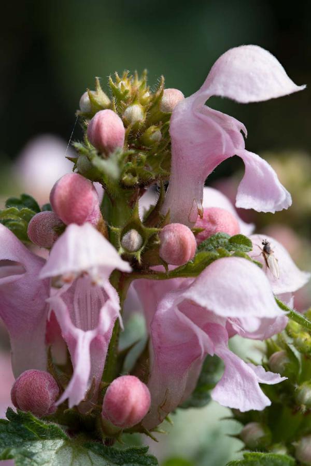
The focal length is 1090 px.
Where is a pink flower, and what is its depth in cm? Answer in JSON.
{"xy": [83, 302], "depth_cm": 11.9}
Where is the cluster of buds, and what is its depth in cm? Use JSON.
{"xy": [127, 130], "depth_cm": 11.9}
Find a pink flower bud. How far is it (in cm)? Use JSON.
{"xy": [126, 401], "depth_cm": 11.3}
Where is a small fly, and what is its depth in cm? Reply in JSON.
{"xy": [270, 258], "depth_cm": 12.9}
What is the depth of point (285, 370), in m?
0.13
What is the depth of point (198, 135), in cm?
12.0
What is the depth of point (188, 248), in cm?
11.6
